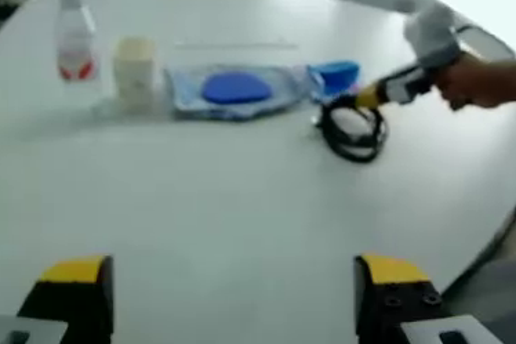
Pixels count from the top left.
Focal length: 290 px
1. Along its longest axis, how long is the cup, in centimetres?
The physical length of the cup comes to roughly 9.7 cm.
2. Of the bottle and the cup, which lies nearer to the camera?
Looking at the bottle and the cup, the camera sits closer to the bottle.
3. I'd like the distance from the camera to the blue packet. Answer in centimetres.
The distance between the lens and the blue packet is 43.2 cm.
